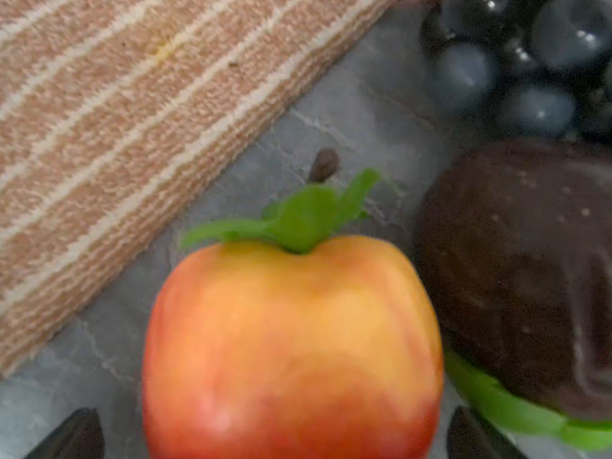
When pixel columns are numbered from the left, which object has the smaller column index, the dark maroon fruit @ [576, 274] or the glossy red-and-yellow plastic apple?
the glossy red-and-yellow plastic apple
If the glossy red-and-yellow plastic apple is going to bump into the dark maroon fruit @ [576, 274] by moving sideways, it has to move which way in the picture, left or right?
right
Does the part of the folded pink-brown striped towel @ [70, 34] lie within pixel columns width / 2 to width?
no
To tow the folded pink-brown striped towel @ [70, 34] toward the nearer side edge of the picture, do you pull it right?
no
